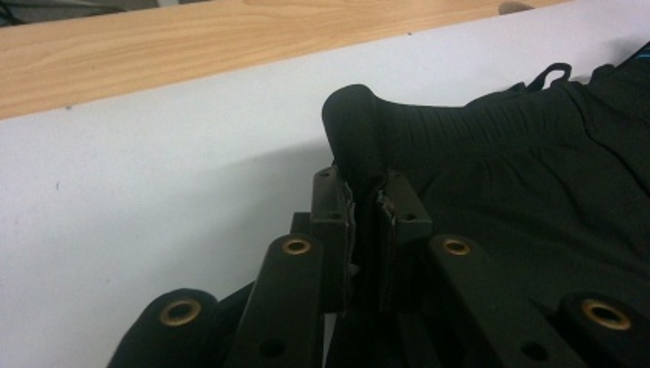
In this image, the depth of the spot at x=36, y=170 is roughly 12.9 cm.
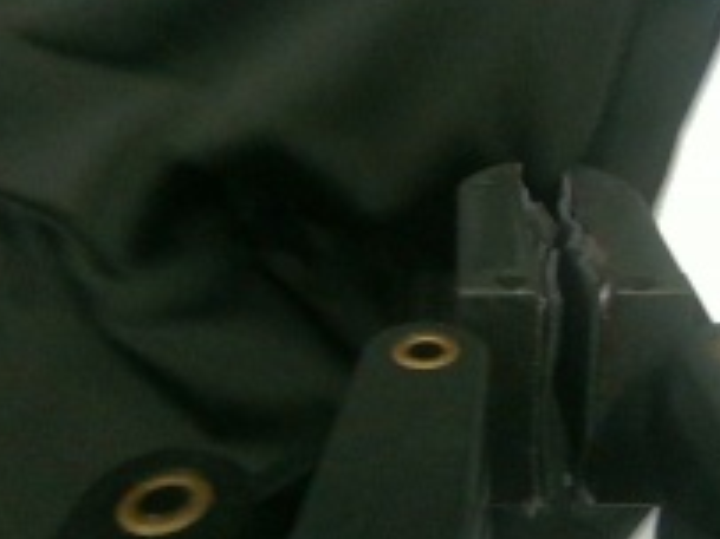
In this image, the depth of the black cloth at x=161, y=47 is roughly 17.5 cm.
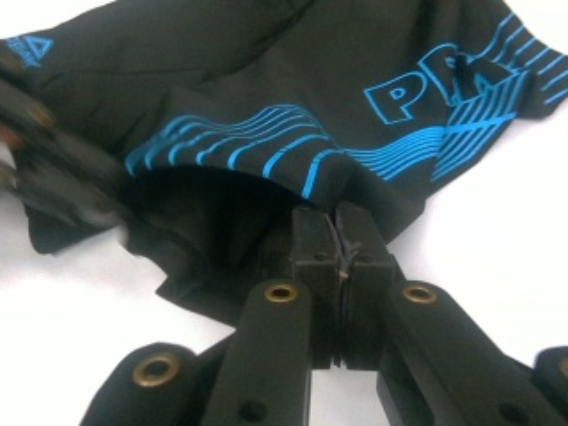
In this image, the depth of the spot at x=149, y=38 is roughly 27.3 cm.
